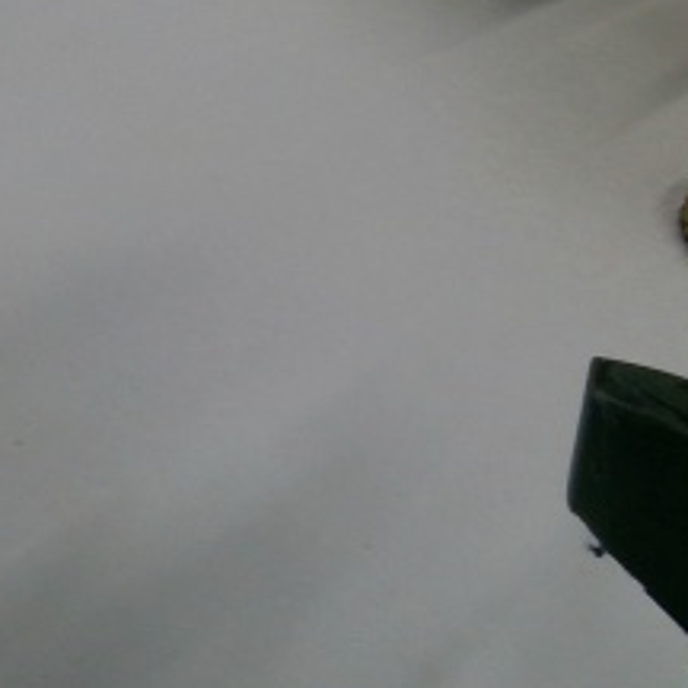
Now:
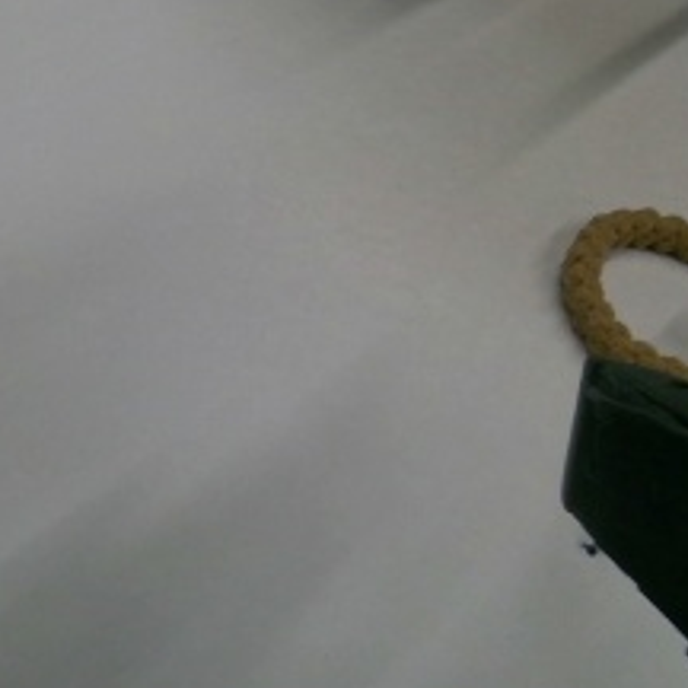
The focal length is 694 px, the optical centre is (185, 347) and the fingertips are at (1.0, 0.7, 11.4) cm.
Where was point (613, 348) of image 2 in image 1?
out of view
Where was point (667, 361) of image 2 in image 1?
out of view
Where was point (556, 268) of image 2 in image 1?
[676, 210]
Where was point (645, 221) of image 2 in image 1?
out of view
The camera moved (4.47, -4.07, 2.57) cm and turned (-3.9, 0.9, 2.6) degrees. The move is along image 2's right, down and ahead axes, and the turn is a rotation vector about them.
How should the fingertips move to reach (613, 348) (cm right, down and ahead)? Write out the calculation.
In image 1: out of view, so can't triangulate
Depth ≈ 15.6 cm
Right of the camera = (x - centre x) * depth / focal length = (613 - 185) * 15.6 / 694 = 9.6 cm
Down from the camera = (y - centre y) * depth / focal length = (348 - 347) * 15.6 / 694 = 0.0 cm
Offset = (right, down, depth) - fingertips = (9.6, 0.0, 15.6) - (1.0, 0.7, 11.4) = (8.6, -0.7, 4.2) cm
If I closed now, would that point be between the fingertips? no
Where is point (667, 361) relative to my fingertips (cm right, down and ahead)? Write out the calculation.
In image 1: out of view, so can't triangulate
Depth ≈ 15.3 cm
Right of the camera = (x - centre x) * depth / focal length = (667 - 185) * 15.3 / 694 = 10.6 cm
Down from the camera = (y - centre y) * depth / focal length = (361 - 347) * 15.3 / 694 = 0.3 cm
Offset = (right, down, depth) - fingertips = (10.6, 0.3, 15.3) - (1.0, 0.7, 11.4) = (9.6, -0.4, 3.9) cm
If I closed now, would that point be between the fingertips? no
